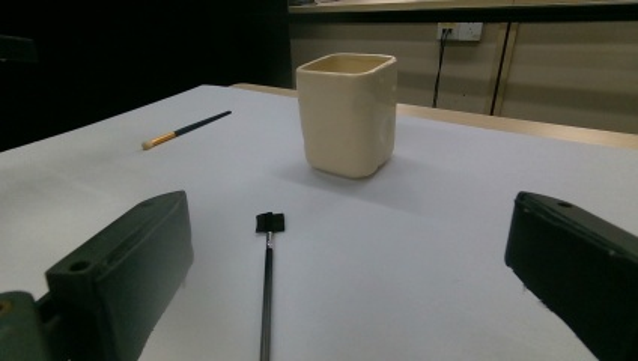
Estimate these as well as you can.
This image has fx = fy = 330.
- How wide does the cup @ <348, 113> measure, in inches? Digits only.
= 3.8
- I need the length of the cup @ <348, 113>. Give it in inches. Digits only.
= 5.4
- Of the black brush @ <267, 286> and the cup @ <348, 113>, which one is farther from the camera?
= cup
